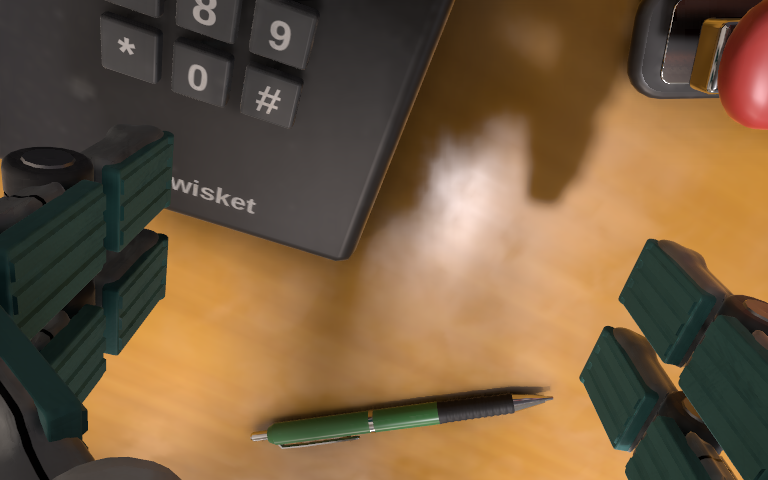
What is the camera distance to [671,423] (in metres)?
0.123

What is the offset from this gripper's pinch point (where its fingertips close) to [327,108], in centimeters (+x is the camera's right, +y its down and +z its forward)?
(-2.0, -4.5, 1.4)

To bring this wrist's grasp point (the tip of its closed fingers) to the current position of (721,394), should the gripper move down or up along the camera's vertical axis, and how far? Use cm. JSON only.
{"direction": "down", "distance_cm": 2.3}

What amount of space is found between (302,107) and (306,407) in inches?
6.11

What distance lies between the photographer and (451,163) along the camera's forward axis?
20.7cm

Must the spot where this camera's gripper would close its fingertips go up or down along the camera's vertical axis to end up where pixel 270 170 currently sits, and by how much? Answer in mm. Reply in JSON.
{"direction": "up", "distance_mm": 30}

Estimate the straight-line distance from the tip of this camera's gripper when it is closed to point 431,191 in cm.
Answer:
7.0

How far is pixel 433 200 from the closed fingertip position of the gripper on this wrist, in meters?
0.071

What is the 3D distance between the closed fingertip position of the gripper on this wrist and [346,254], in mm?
57

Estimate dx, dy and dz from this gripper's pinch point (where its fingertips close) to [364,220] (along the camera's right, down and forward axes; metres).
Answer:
(-0.010, -0.014, 0.045)

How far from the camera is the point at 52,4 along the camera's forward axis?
15.1cm

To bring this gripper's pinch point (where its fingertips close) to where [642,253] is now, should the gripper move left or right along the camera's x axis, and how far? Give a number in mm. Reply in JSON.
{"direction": "right", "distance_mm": 63}

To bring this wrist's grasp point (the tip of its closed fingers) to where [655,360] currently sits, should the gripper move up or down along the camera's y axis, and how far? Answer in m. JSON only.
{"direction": "down", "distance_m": 0.024}

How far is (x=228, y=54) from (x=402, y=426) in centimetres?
17.7

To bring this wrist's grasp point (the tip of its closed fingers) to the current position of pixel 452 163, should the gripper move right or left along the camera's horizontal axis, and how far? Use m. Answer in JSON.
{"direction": "right", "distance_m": 0.022}

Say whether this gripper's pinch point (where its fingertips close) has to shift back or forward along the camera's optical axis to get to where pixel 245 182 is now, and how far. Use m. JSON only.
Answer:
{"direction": "forward", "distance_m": 0.036}

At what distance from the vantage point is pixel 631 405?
136 millimetres

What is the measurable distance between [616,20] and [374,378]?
0.567ft

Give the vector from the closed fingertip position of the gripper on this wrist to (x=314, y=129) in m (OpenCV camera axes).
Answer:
(-0.025, -0.040, 0.019)

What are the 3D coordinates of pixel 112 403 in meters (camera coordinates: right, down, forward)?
(-0.129, 0.078, 0.265)
